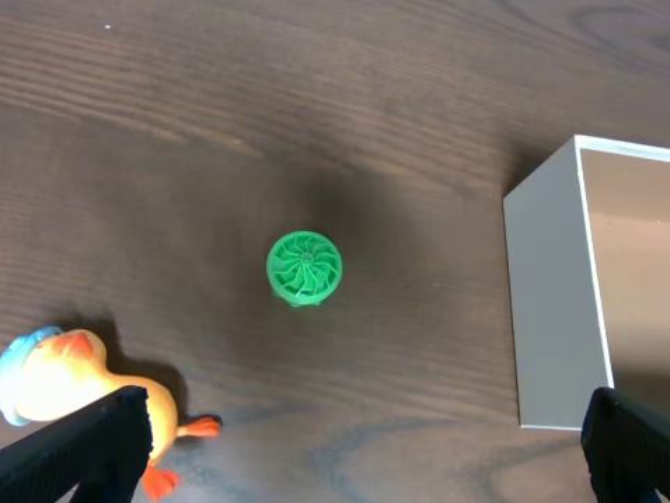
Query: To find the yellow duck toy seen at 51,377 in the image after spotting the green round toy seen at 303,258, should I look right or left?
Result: Left
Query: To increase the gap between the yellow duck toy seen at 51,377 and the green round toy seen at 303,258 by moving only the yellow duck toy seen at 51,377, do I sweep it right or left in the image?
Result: Left
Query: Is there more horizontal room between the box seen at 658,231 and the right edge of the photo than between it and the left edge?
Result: No
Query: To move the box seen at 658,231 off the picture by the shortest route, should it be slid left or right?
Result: Right
